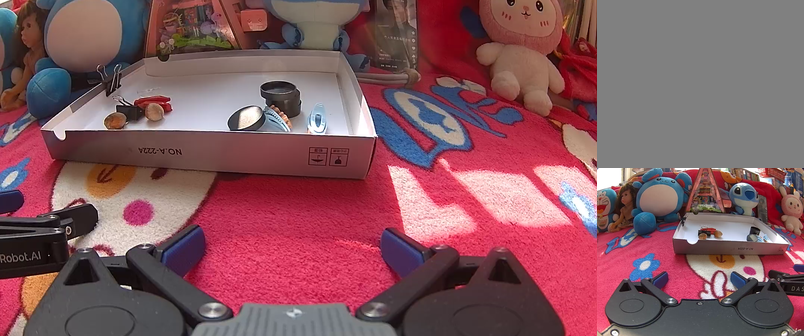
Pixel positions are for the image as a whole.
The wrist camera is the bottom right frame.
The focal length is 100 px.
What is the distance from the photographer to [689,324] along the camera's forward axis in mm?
39

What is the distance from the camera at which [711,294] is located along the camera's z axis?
123 mm

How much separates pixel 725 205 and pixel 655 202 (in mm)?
286

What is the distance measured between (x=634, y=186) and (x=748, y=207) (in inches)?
19.33

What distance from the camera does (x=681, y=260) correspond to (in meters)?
0.18

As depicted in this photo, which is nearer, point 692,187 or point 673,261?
point 673,261

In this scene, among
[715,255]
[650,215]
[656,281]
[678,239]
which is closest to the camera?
[656,281]

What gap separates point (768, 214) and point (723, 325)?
0.60 metres

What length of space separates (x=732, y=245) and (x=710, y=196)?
0.874 feet

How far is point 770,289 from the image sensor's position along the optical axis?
73 mm

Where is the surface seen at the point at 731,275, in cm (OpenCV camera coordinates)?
(4.8, 4.0, 13.8)

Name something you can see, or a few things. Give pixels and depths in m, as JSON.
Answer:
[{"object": "shallow white cardboard box", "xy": [726, 248], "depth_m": 0.186}, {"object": "black binder clip", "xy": [704, 232], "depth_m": 0.247}, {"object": "doll", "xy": [626, 205], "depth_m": 0.305}, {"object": "black round tin", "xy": [755, 230], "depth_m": 0.253}, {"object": "triangular display", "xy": [705, 192], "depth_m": 0.341}]

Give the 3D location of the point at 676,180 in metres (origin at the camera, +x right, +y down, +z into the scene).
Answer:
(-0.101, -0.294, 0.325)

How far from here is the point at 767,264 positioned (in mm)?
173

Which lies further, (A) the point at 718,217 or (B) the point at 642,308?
(A) the point at 718,217

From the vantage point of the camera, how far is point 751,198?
319mm

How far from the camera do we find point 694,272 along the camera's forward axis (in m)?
0.16

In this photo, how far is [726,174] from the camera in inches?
14.40
